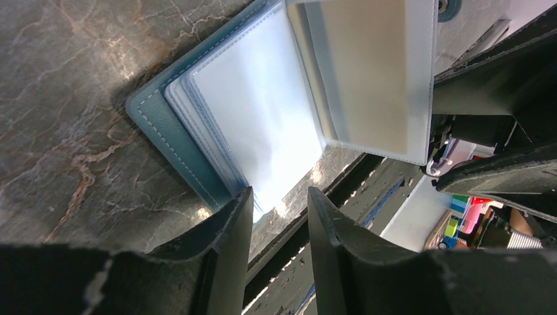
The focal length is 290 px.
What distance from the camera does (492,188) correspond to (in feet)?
0.38

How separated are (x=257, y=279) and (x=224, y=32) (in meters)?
0.16

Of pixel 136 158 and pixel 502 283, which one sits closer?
pixel 502 283

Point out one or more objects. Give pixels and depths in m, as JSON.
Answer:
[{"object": "raised sleeve", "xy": [374, 72], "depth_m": 0.127}]

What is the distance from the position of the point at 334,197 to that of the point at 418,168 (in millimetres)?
192

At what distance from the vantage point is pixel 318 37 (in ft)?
0.42

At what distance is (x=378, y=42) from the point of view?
0.12 m

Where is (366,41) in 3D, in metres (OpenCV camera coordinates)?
(0.035, -0.049, 0.119)

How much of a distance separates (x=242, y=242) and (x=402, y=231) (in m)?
0.40

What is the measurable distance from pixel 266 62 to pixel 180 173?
0.06m

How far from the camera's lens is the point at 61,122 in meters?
0.09

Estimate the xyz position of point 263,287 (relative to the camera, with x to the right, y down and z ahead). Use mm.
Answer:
(-14, 93, 204)

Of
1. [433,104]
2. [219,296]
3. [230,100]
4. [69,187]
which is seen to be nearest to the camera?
[219,296]

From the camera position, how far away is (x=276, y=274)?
21.2 centimetres

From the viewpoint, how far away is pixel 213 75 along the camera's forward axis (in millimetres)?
106

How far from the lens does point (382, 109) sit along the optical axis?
0.14 metres

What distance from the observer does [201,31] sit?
0.363 ft

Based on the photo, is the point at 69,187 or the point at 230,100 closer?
the point at 69,187
